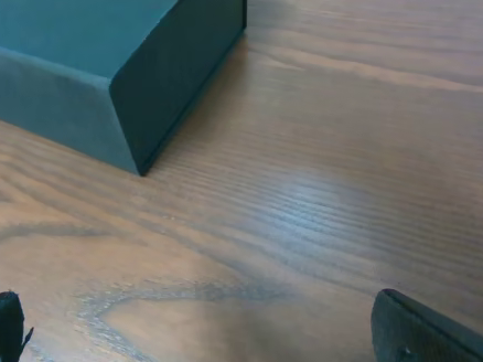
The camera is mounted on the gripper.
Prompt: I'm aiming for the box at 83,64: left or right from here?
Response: Left

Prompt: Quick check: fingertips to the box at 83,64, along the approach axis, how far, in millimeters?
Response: 121 millimeters

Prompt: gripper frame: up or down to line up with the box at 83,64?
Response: Up

